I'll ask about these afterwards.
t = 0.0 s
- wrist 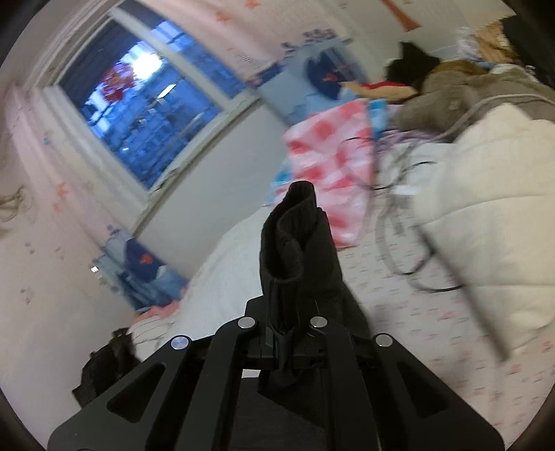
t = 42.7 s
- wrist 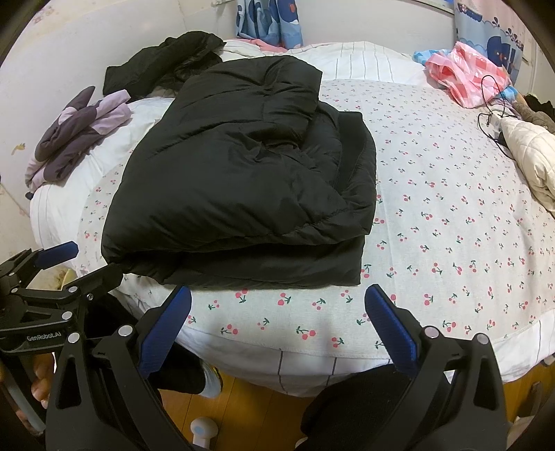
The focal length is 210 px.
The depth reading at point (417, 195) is 0.289 m.
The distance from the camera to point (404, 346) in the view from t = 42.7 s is 0.063 m.
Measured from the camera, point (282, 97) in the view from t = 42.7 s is 0.195 m away.
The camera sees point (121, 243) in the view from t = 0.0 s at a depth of 0.824 m.
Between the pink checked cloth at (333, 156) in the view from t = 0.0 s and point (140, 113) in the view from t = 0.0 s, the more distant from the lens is point (140, 113) in the view from t = 0.0 s.
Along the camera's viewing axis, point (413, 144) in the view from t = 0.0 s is 0.415 m out.
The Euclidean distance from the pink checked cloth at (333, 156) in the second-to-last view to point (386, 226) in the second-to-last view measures 0.252 m.
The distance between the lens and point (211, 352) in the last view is 0.223 m.
